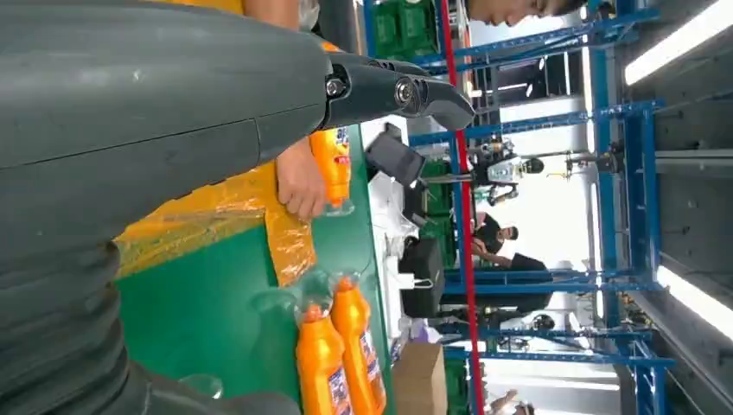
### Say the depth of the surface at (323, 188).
Approx. 59.2 cm

